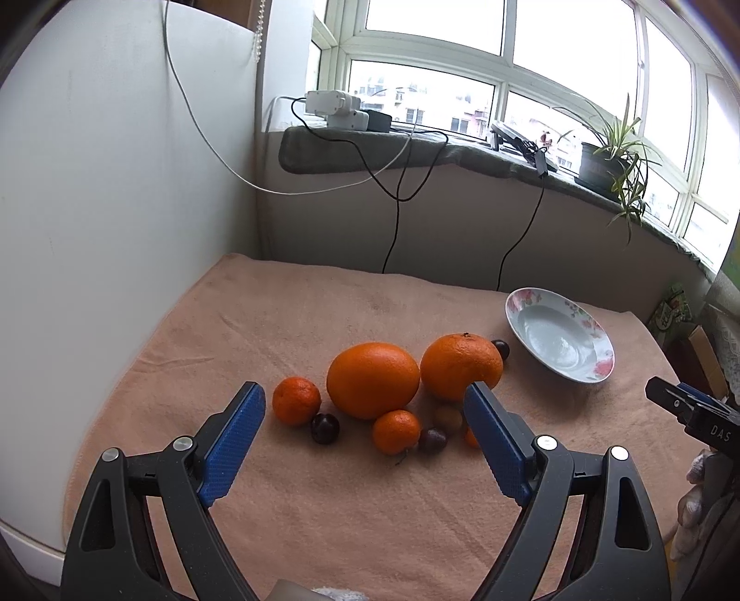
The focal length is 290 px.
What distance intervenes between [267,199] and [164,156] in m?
0.29

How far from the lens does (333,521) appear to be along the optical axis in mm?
157

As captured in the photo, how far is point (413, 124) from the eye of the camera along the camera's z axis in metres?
1.06

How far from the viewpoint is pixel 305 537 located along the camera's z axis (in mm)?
144

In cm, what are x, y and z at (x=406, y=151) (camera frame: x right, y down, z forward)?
(7.1, -26.6, 42.9)

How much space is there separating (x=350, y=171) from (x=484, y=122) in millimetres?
986

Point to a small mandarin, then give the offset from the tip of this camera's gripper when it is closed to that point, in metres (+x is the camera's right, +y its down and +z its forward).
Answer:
(296, 400), offset (-0.053, 0.037, 0.076)

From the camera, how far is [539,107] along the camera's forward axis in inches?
34.66

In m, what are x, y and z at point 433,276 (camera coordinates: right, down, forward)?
(0.137, -0.063, 0.557)

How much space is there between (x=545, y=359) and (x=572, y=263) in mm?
371

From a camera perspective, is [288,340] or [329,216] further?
[329,216]

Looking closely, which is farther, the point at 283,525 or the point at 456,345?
the point at 456,345

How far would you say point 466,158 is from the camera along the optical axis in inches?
16.69

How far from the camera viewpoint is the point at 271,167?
463mm

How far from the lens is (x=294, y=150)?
43.7cm

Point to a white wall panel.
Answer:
(92,230)

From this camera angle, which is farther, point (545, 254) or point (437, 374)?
point (545, 254)

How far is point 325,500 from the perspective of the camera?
6.66 inches

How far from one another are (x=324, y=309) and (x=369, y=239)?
23.2 cm
